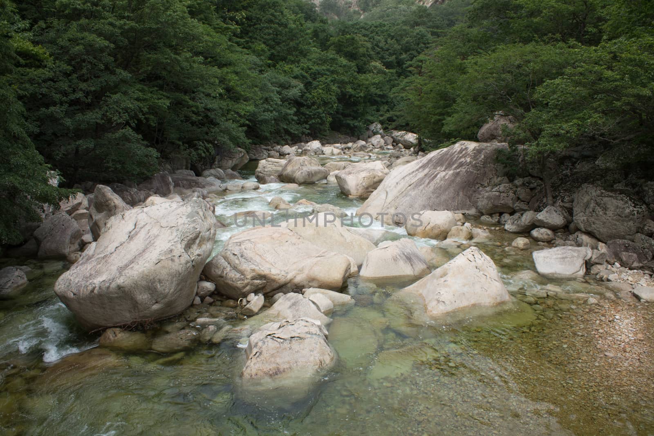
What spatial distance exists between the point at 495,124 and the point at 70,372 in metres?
15.9

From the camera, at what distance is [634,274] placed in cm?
812

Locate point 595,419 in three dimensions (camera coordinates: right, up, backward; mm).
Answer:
(2929, -2204, -4492)

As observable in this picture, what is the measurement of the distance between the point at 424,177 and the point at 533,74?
167 inches

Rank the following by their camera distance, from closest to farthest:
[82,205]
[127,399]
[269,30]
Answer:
[127,399] → [82,205] → [269,30]

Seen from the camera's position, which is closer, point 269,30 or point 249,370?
point 249,370

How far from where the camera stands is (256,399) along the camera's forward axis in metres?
4.81

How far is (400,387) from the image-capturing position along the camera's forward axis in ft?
16.6

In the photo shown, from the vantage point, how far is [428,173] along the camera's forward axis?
1354 centimetres

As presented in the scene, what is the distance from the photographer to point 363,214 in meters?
12.9

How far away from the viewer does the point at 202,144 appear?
1866cm

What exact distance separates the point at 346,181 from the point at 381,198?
8.91 ft

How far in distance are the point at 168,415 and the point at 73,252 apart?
6.44 m

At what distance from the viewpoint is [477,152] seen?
13.7 meters

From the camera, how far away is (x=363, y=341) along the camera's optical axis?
611 cm

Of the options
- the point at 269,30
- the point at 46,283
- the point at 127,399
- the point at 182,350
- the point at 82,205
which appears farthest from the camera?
the point at 269,30

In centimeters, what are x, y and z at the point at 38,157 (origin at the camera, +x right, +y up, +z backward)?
(-547, 114, -779)

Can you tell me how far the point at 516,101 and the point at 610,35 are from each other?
9.32ft

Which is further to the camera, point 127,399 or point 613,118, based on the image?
point 613,118

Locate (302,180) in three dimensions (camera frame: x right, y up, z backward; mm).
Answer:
(-1091, 1688, -18469)

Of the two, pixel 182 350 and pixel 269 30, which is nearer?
pixel 182 350

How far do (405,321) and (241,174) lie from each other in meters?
17.2

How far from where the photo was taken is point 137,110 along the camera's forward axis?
12820 millimetres
